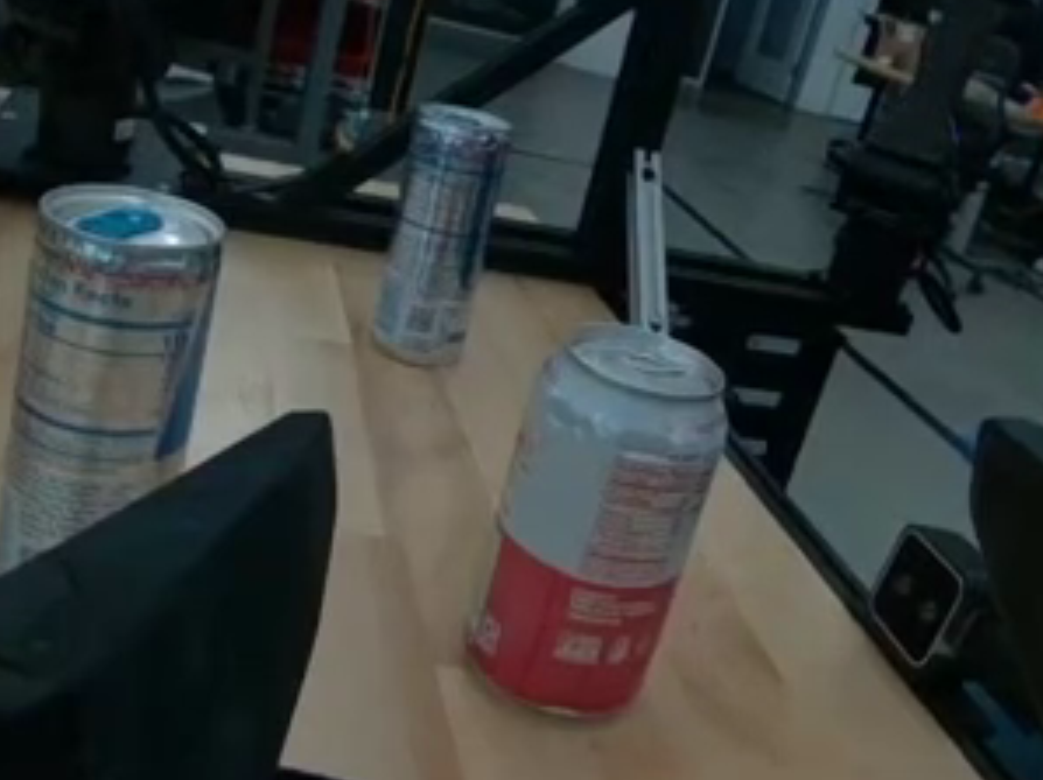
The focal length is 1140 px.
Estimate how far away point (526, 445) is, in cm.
36.6
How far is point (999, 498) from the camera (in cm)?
10.4
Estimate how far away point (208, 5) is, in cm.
350.2
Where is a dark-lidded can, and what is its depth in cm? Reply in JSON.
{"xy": [456, 155], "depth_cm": 59.9}
